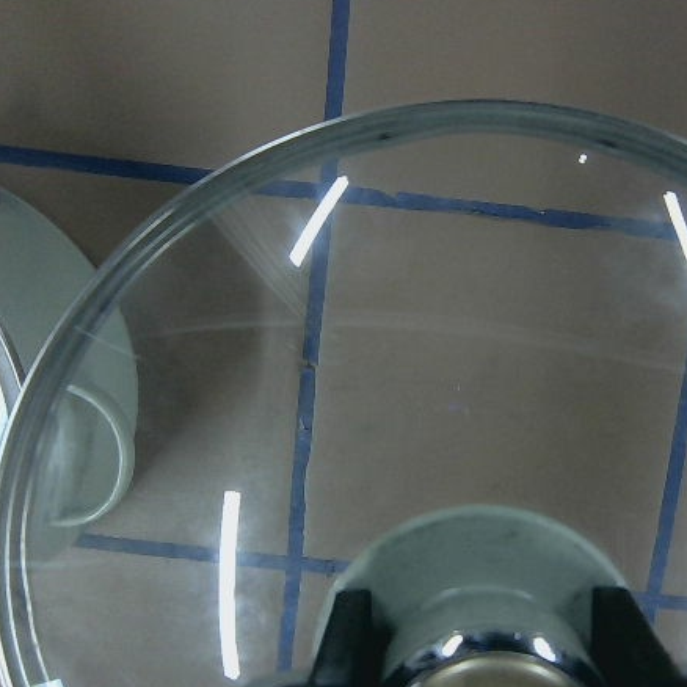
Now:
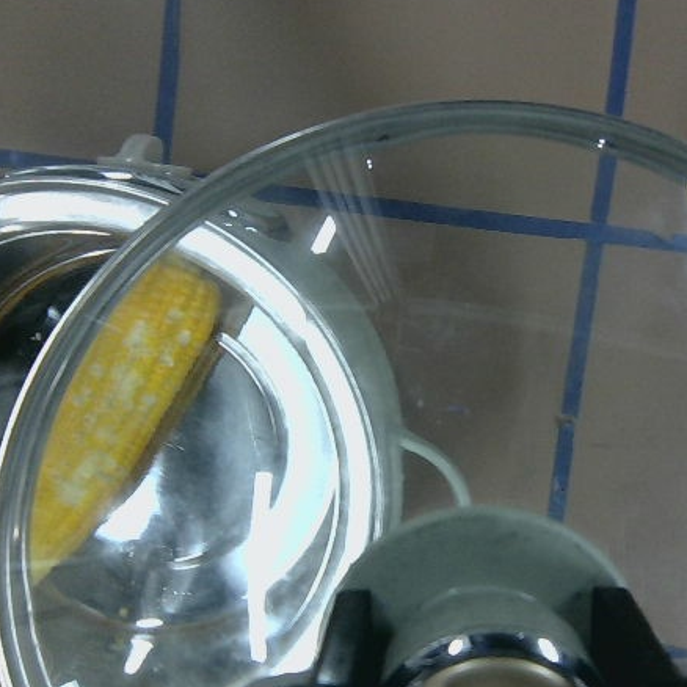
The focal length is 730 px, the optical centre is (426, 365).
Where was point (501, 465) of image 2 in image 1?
[251, 407]
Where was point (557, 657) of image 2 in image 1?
moved
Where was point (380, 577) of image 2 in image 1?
moved
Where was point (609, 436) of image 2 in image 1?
[348, 380]
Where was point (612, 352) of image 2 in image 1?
[345, 303]
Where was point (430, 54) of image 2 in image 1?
[157, 26]
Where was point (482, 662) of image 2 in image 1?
moved
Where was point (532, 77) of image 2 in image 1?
[253, 46]
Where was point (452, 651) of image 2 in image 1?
moved
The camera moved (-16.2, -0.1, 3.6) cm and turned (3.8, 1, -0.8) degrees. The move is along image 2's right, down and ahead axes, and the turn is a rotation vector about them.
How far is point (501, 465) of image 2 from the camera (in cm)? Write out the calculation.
Same point in image 1: (251, 407)
Lens distortion: small
Corrected for the turn = (251, 407) rotated by (-3.8, -1, 0.8) degrees = (235, 454)
Parallax in x = 235 − 501 = -266 px
Pixels from centre = 235 − 426 = -191 px
Depth = (focal length × move right − pixels from centre × move ahead) ÷ parallax = (730 × (-16.2) − (-191) × 3.6) ÷ (-266) = (-11826 − (-687.6)) ÷ (-266) = -11138.4 ÷ (-266) = 41.9 cm
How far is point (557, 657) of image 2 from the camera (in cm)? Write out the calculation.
Same point in image 1: it moved, so can't triangulate
Depth by eye ≈ 12.7 cm
